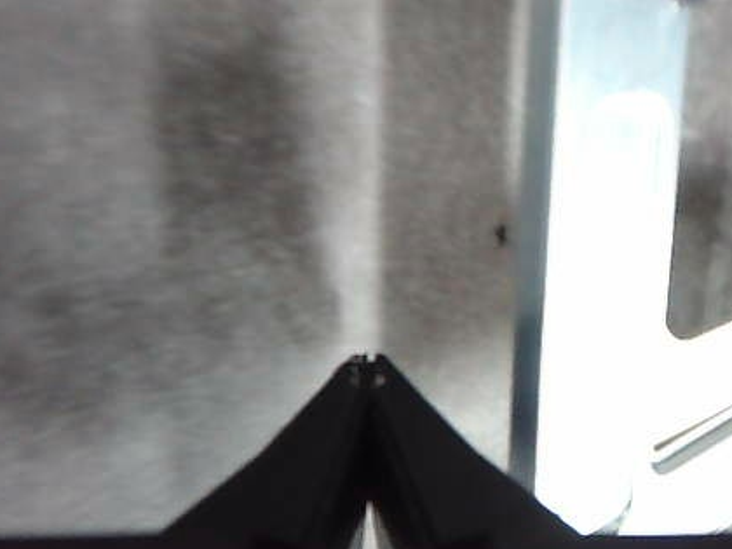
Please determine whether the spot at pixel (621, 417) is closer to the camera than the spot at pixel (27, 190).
no

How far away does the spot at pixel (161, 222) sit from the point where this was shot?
~119 mm

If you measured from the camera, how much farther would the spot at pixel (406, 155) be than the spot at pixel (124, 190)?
~29 mm

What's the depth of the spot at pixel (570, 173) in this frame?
~107 mm

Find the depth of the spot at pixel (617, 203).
~114 mm

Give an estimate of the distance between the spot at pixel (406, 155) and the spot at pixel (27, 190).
~66 mm

